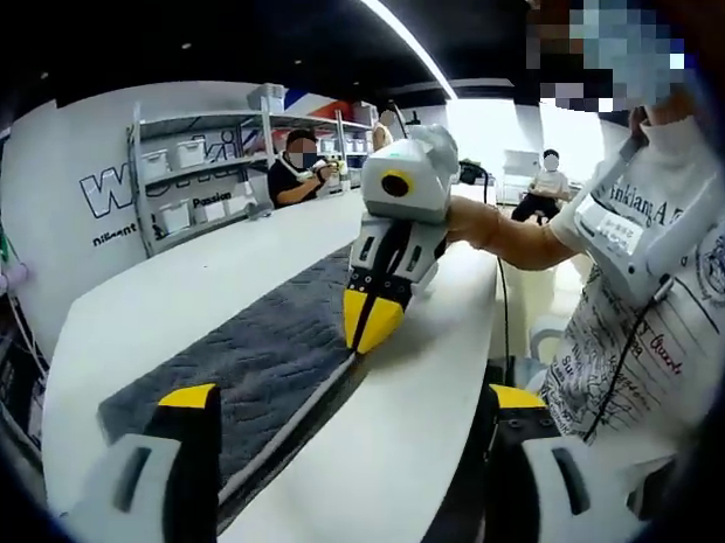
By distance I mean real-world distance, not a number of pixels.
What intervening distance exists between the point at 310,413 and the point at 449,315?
17.6 centimetres

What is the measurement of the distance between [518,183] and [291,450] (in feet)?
19.700

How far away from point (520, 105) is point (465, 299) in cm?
620.5

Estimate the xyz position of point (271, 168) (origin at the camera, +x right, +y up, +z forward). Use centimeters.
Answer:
(-64.4, 73.6, 157.2)

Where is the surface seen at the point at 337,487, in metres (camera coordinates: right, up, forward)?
(-0.014, -0.126, 0.102)

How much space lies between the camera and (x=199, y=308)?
1.055 feet

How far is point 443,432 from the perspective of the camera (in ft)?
0.430

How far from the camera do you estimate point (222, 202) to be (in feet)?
7.116

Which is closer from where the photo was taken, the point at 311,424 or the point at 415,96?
the point at 311,424

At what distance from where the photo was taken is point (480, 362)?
0.184 metres

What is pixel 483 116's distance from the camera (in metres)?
4.421

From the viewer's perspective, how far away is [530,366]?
378mm

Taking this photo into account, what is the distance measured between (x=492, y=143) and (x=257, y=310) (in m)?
6.088

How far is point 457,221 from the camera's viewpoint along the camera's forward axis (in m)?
0.247

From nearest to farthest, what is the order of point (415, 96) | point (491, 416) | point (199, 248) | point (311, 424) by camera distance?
1. point (491, 416)
2. point (311, 424)
3. point (199, 248)
4. point (415, 96)

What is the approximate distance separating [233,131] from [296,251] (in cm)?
319.2

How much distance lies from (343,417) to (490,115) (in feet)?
20.816

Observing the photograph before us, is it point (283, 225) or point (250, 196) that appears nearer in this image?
point (283, 225)

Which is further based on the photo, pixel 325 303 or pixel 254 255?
pixel 254 255

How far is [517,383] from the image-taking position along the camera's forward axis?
0.350 m

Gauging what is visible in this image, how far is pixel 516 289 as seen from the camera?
185.1 cm

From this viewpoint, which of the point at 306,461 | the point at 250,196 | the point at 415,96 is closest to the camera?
the point at 306,461

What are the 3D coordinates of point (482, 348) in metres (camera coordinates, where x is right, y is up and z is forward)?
(0.110, -0.070, 0.199)
